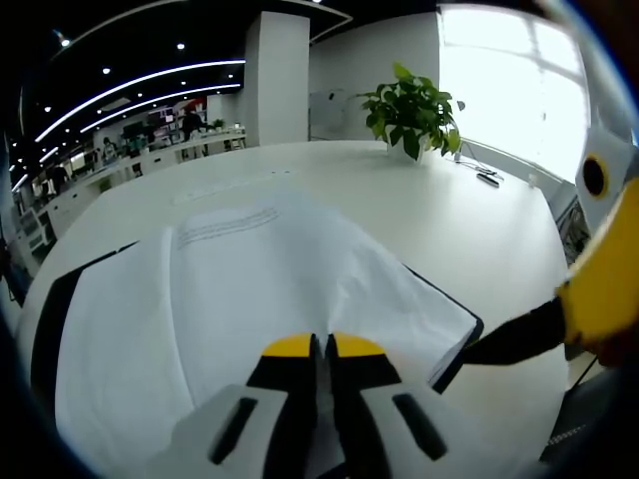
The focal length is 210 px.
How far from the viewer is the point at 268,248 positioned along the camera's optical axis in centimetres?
19.5

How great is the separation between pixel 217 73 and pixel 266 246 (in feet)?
23.435

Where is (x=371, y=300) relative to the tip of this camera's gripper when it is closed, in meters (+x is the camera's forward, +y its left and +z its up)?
(0.024, -0.032, 0.016)

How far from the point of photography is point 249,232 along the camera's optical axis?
22.1 centimetres

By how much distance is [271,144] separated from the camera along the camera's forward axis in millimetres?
2546

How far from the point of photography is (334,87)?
2695 mm

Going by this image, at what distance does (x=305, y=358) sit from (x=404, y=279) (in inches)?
4.26

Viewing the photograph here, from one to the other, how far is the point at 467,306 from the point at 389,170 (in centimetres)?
46.5

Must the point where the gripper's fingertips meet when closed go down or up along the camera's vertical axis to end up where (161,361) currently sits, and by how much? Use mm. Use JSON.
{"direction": "down", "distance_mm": 21}

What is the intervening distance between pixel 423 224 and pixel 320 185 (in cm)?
20.5

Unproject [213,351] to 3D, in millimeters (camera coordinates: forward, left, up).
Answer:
(103, 66, -69)

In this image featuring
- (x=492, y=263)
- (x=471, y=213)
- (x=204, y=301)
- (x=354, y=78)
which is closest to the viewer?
(x=204, y=301)

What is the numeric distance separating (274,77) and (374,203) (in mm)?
2757

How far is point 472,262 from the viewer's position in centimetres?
19.7

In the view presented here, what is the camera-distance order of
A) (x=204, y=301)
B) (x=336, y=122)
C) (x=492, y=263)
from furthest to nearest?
(x=336, y=122)
(x=492, y=263)
(x=204, y=301)

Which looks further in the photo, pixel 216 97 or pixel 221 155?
pixel 216 97

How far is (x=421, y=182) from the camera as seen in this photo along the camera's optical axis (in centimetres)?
45.7

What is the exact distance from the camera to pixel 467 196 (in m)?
0.404

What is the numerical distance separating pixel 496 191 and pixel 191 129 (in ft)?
15.032

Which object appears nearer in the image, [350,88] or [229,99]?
[350,88]

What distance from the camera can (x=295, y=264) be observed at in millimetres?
176

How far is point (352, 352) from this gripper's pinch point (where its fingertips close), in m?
0.036

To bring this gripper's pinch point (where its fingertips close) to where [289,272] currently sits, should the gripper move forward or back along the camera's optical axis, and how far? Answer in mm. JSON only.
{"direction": "forward", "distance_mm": 51}

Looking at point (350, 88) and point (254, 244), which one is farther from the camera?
point (350, 88)

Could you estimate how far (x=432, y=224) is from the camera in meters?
0.273

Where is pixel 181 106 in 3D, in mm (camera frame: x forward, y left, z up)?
(4296, 4222, 4002)

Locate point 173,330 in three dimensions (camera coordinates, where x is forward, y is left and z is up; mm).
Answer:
(110, 104, -64)
